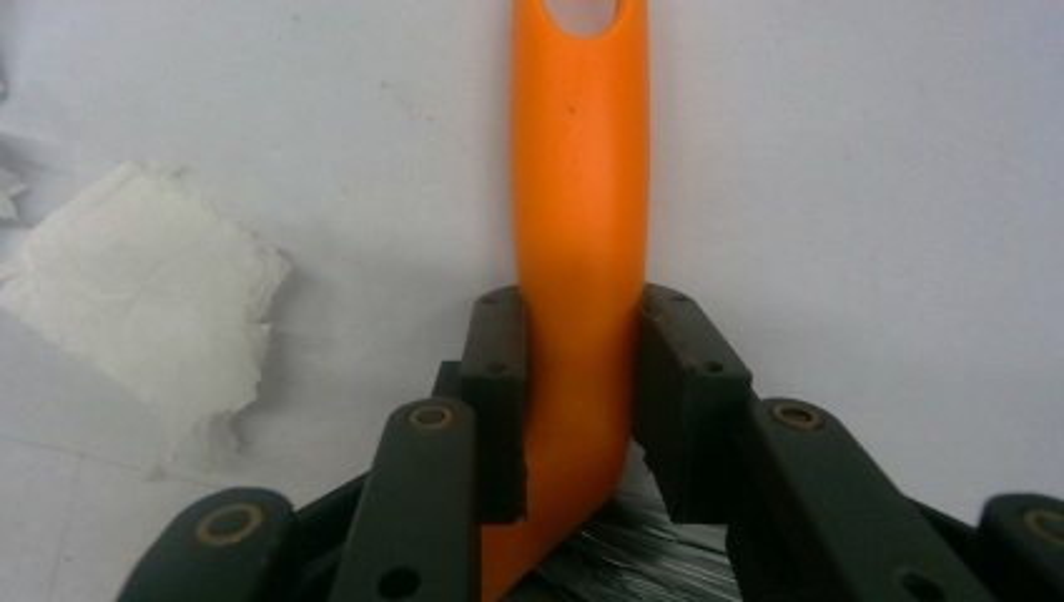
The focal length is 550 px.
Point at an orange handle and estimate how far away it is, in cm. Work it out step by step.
Position in the image: (580, 89)
Opposite edges: (554, 542), (586, 38)
Apparent span = √((586 − 554)² + (542 − 38)²) = 505 px
True span ≈ 8.0 cm
Distance = focal length × true span / apparent span = 550 × 8.0 / 505 = 8.7 cm
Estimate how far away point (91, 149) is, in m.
0.105
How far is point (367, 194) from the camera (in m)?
0.106
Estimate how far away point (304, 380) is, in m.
0.107
